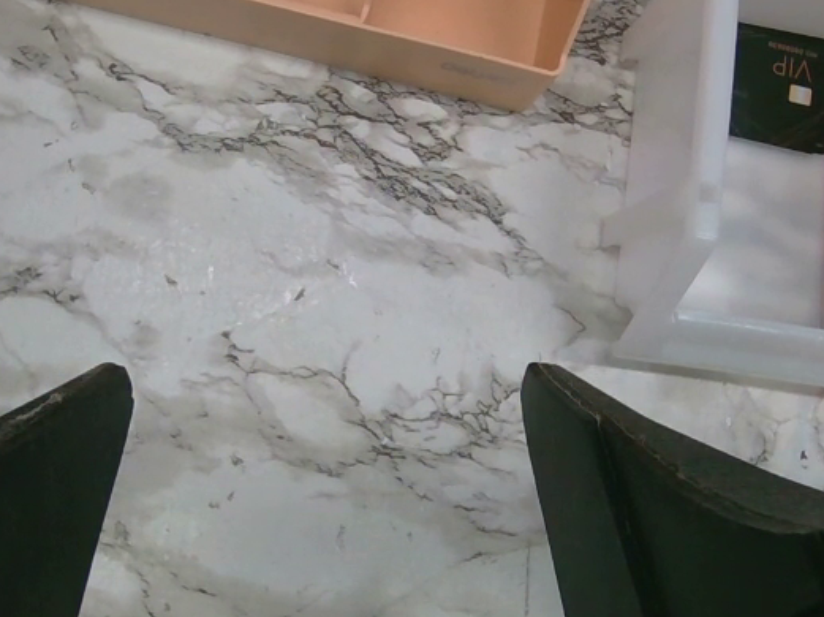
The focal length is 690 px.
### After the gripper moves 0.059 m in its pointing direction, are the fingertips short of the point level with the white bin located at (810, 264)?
yes

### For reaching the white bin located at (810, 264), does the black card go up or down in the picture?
down

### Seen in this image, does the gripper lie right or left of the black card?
left

